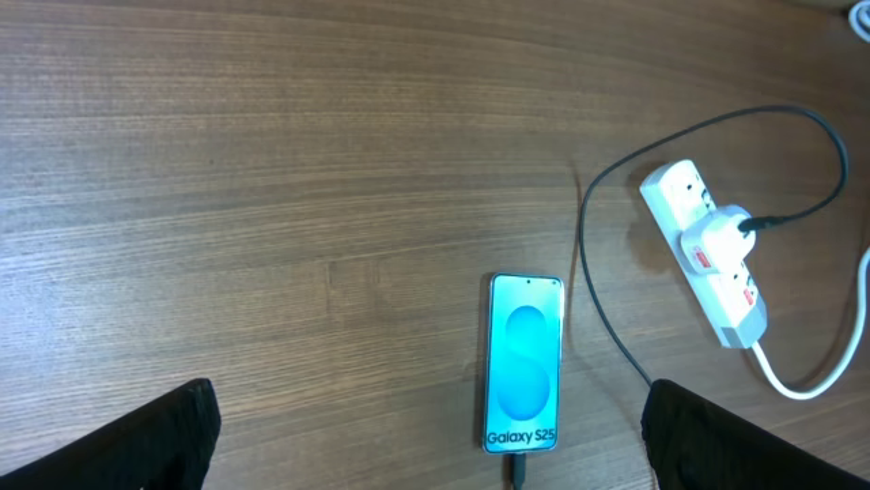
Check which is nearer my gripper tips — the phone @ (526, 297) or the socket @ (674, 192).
the phone
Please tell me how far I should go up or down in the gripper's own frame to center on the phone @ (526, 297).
down: 0.130 m
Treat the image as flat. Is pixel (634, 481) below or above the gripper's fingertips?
below
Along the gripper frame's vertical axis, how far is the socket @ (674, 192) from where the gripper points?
down: 0.067 m
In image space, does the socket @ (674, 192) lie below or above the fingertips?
above
